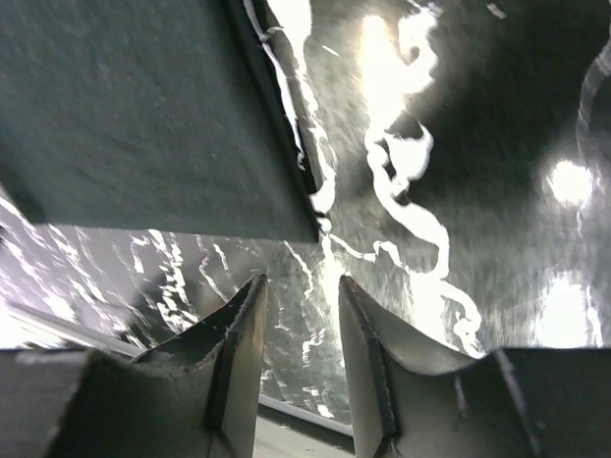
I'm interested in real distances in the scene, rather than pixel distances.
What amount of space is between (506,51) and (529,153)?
0.030m

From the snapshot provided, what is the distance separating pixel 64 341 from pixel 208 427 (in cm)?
60.9

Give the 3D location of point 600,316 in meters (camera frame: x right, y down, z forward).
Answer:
(0.102, 0.030, 0.131)

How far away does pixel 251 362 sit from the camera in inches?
4.28

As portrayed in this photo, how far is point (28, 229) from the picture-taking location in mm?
370

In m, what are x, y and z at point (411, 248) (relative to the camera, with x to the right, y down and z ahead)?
(0.043, 0.008, 0.156)

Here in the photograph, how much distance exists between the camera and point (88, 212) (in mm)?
261

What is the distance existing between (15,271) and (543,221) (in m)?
0.577

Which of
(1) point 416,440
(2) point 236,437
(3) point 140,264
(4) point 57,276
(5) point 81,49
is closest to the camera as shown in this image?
(1) point 416,440

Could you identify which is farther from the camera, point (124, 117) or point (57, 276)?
point (57, 276)

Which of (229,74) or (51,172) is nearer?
(229,74)

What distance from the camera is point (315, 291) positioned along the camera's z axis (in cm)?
20.2

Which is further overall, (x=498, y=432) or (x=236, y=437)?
(x=236, y=437)

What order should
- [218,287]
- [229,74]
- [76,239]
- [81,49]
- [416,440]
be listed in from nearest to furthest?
[416,440], [229,74], [81,49], [218,287], [76,239]

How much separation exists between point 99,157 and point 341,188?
0.145 metres

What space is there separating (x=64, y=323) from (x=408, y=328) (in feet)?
1.810

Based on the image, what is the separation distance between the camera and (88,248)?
1.057 ft

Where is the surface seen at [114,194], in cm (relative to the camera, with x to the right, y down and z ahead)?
(-11.5, -2.1, 23.1)

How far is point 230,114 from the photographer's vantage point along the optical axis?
0.157 m

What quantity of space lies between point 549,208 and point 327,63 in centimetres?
8.5

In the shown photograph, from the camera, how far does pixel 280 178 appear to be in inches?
6.50

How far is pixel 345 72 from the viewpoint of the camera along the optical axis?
0.128 meters

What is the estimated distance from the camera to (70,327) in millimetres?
505
